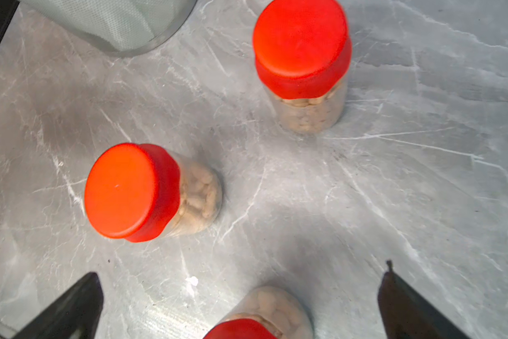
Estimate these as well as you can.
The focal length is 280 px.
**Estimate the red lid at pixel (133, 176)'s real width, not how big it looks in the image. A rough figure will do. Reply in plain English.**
Somewhere near 0.07 metres.

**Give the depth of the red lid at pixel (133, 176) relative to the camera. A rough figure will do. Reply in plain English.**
0.20 metres from the camera.

